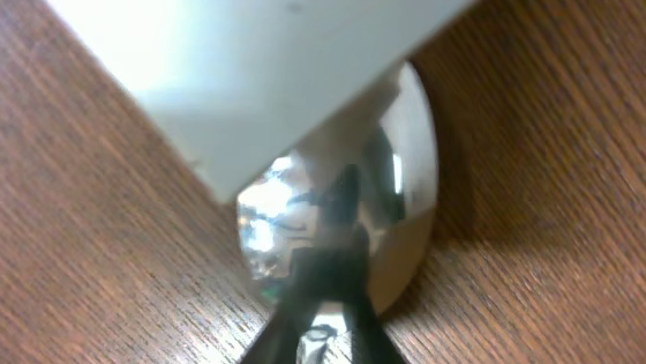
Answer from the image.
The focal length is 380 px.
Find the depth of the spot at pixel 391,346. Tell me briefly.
0.071 m from the camera.
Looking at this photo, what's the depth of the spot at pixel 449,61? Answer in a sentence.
It's 0.085 m away.
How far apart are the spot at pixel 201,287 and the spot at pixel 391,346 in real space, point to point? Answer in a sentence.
It comes to 0.051 m.
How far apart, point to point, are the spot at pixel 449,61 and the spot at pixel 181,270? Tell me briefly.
About 0.082 m, straight-line.
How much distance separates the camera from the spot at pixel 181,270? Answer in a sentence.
It's about 0.095 m away.
